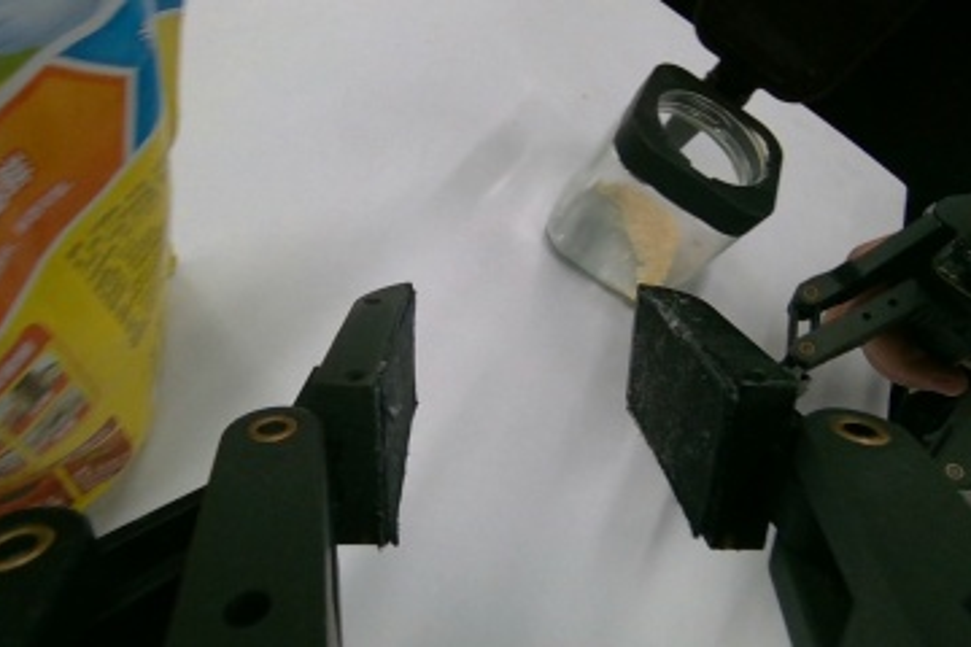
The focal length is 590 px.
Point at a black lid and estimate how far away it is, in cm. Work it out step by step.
Location: (726, 206)
Endpoints: (631, 103), (773, 201)
Size in the image = sqrt((773 - 631)^2 + (201 - 103)^2) = 173 px
Actual size ≈ 7.4 cm
Distance from the camera = focal length * actual size / size in the image = 590 * 7.4 / 173 = 25.2 cm
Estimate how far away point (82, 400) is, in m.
0.136
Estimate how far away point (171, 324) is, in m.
0.212
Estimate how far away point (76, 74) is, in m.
0.092
